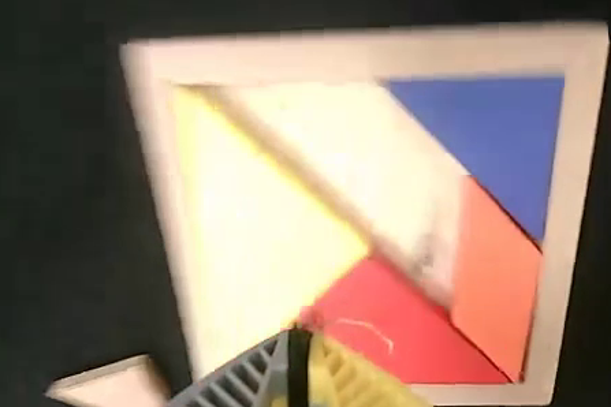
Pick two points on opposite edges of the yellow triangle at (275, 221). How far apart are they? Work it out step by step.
Actual size ≈ 4.5 cm
Opposite edges: (193, 230), (336, 216)
Size in the image = √((336 - 193)² + (230 - 216)²) = 144 px
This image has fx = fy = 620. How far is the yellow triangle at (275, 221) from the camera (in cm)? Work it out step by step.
Distance = focal length · actual size / size in the image = 620 · 4.5 / 144 = 19.4 cm
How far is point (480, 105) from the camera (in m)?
0.17
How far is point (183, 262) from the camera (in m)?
0.20
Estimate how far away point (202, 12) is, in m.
0.16
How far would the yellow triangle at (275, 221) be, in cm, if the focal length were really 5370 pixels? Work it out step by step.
Distance = focal length · actual size / size in the image = 5370 · 4.5 / 144 = 167.8 cm
